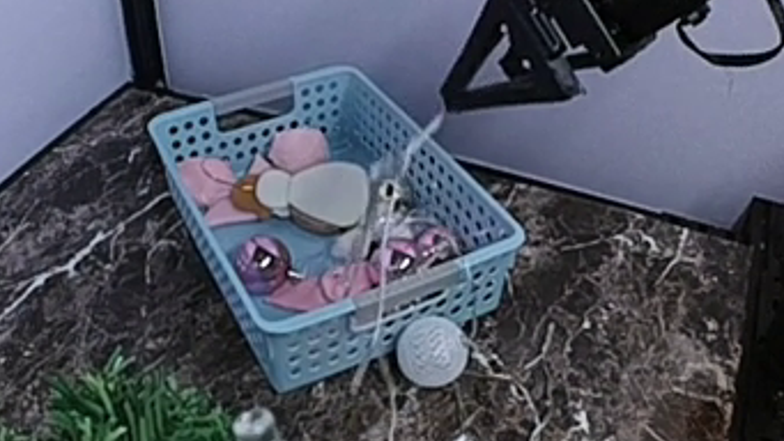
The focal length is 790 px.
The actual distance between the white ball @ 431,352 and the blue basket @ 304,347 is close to nine centimetres.
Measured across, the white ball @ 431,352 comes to five centimetres.
